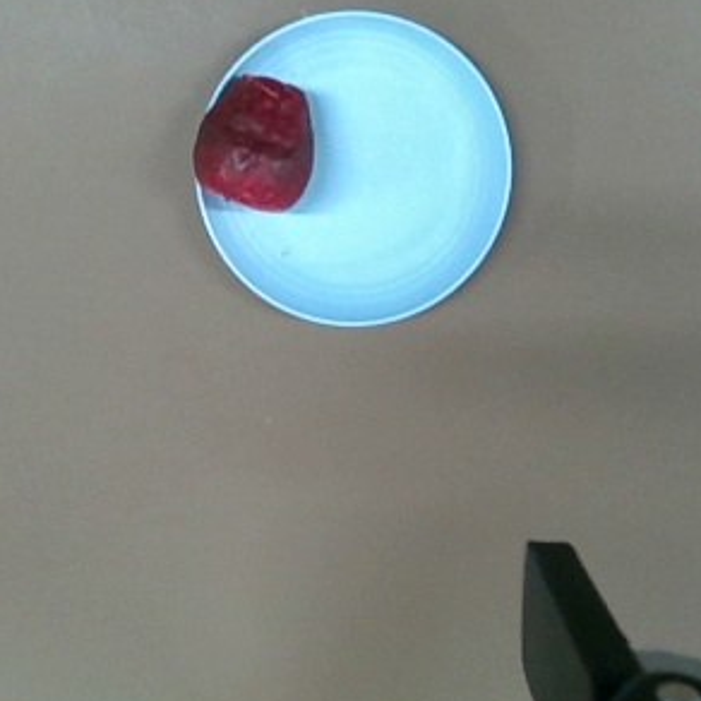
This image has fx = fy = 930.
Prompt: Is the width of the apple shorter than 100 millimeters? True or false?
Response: True.

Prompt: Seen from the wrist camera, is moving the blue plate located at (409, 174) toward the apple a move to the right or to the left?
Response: left

